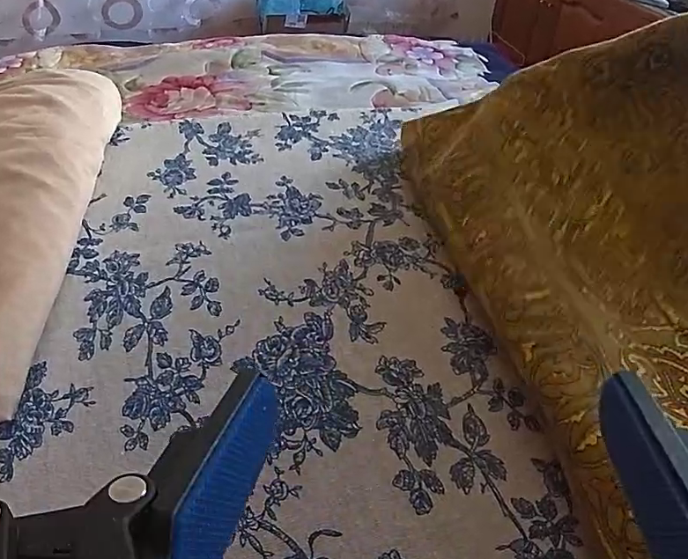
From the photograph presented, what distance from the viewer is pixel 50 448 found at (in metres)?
0.17

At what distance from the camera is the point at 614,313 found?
217mm

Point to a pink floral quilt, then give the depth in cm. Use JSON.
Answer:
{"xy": [310, 68], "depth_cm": 118.4}

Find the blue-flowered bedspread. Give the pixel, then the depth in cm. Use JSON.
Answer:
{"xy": [310, 358], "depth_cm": 21.7}

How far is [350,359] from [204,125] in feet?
0.72

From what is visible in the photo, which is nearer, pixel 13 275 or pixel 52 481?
pixel 52 481

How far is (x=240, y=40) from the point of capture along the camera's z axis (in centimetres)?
125.0

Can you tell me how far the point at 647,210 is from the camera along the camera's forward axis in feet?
0.81

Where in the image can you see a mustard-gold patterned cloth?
(680, 235)

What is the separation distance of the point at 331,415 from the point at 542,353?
0.09m

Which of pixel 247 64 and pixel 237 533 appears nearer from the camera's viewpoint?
pixel 237 533

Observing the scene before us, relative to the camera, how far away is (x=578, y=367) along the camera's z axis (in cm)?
19.1

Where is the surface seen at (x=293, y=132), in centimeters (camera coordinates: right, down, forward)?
(-3.6, -9.8, 35.9)

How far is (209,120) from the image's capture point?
362mm

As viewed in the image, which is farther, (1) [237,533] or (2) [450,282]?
(2) [450,282]

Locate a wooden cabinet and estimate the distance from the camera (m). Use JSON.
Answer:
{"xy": [574, 15], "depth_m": 1.629}

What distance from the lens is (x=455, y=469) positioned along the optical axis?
0.596ft

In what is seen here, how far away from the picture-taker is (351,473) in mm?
179

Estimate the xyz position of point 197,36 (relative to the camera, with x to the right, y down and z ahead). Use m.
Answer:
(-0.569, -0.876, 1.823)

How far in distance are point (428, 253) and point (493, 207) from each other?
40 millimetres

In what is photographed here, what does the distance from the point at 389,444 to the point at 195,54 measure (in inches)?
47.42
